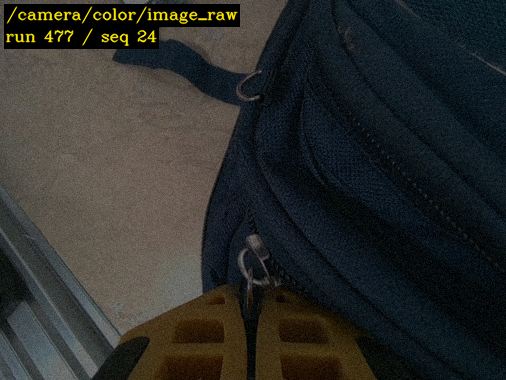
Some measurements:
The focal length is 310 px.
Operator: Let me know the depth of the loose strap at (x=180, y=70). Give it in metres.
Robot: approx. 0.237 m
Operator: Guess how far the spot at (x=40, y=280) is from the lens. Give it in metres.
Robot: approx. 0.240 m
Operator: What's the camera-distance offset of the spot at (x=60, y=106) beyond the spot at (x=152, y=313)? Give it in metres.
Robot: approx. 0.057 m
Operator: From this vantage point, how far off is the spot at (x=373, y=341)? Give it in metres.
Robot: approx. 0.061 m
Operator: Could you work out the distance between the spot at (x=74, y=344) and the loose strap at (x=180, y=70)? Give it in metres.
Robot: approx. 0.218 m
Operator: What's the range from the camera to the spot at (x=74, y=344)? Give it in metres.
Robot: approx. 0.222 m
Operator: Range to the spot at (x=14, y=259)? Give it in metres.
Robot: approx. 0.248 m
